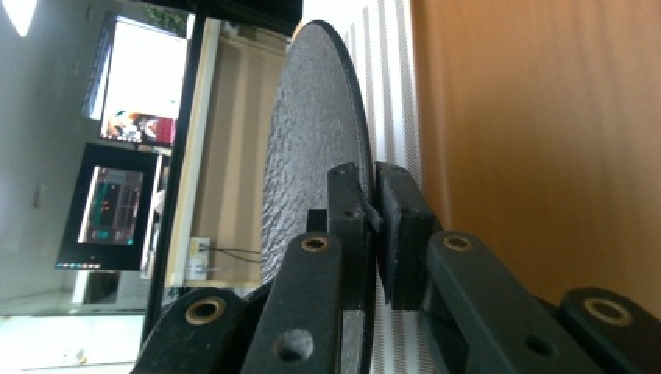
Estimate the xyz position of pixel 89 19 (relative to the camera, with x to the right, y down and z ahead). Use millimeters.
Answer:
(-2226, -1551, 3100)

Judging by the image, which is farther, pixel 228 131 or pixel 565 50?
pixel 228 131

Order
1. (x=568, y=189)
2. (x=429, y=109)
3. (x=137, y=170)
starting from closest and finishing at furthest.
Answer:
1. (x=568, y=189)
2. (x=429, y=109)
3. (x=137, y=170)

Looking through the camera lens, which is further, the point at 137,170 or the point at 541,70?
the point at 137,170

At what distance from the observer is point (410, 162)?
230 mm

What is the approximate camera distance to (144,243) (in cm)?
150.3

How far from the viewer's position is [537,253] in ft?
0.464

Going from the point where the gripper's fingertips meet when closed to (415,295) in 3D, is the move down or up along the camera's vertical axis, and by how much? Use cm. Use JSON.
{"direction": "down", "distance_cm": 2.0}

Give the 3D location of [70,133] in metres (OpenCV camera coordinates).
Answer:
(-2.242, -0.467, 2.897)

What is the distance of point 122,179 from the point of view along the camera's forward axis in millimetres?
1555

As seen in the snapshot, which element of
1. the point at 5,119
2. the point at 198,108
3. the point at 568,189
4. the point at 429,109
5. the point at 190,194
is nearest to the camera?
the point at 568,189

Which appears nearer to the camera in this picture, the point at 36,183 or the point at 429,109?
the point at 429,109

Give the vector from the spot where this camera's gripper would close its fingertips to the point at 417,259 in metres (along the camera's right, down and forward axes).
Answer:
(0.012, 0.010, -0.030)

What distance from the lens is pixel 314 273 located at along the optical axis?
0.066 m

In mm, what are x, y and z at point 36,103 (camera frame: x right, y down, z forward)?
(-2467, -702, 2818)

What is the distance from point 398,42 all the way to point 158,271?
0.912 m

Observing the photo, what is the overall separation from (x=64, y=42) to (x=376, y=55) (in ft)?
12.420

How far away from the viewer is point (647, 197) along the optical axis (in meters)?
0.112

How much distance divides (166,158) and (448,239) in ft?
5.950

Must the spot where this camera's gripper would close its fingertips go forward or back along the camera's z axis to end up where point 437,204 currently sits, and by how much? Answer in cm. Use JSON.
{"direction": "forward", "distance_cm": 7.7}

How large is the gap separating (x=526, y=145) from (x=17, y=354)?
3.888 metres

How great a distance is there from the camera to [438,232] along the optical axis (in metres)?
0.080

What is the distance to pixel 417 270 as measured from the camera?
3.30 inches

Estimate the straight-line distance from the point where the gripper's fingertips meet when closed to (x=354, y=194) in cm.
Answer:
1.9

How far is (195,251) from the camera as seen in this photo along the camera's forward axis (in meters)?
1.272

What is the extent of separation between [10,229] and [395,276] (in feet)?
11.937

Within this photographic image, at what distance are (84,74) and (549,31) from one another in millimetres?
3801
